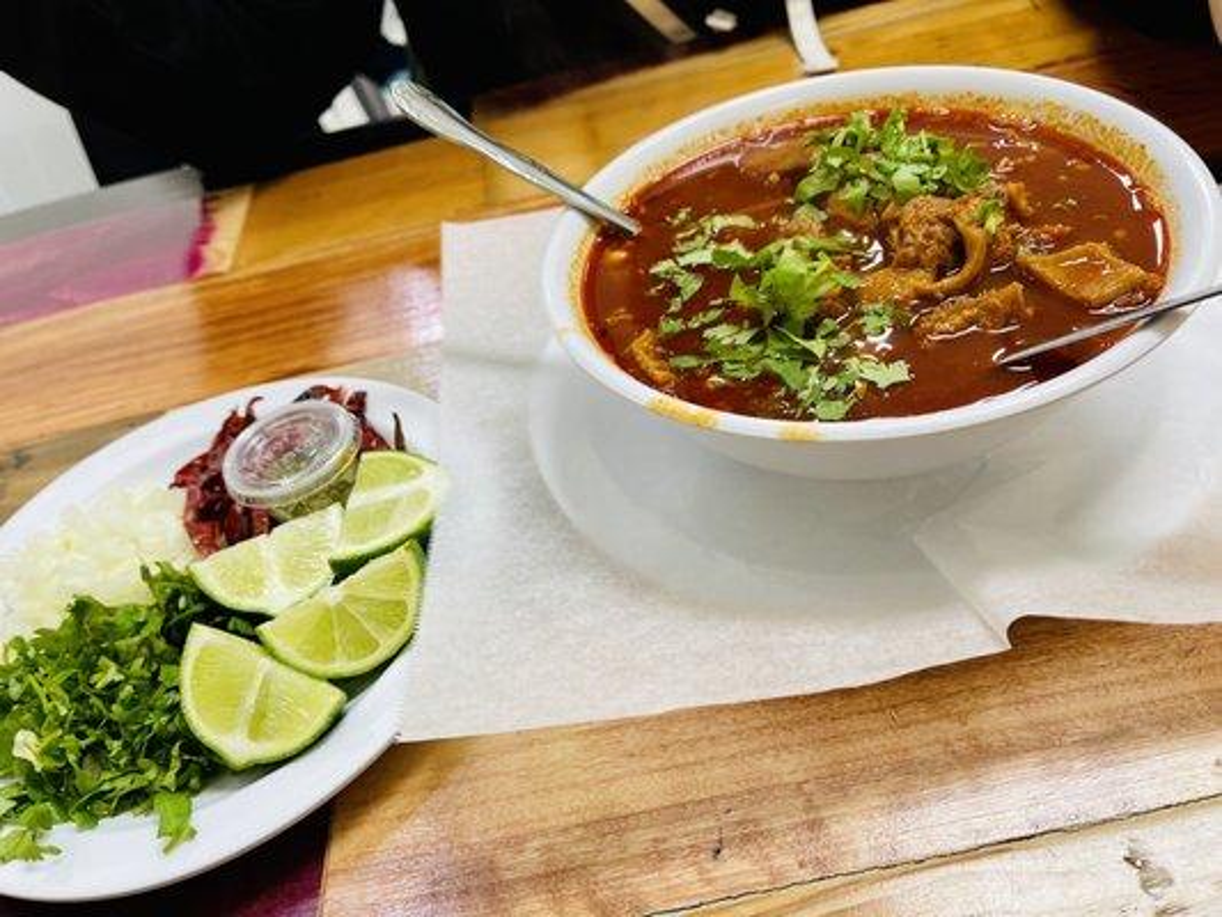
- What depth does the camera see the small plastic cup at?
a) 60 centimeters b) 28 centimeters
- a
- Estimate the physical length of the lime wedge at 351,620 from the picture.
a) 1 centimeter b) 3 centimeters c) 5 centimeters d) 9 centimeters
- c
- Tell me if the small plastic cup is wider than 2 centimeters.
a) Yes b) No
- a
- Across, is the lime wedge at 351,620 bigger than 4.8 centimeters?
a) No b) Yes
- a
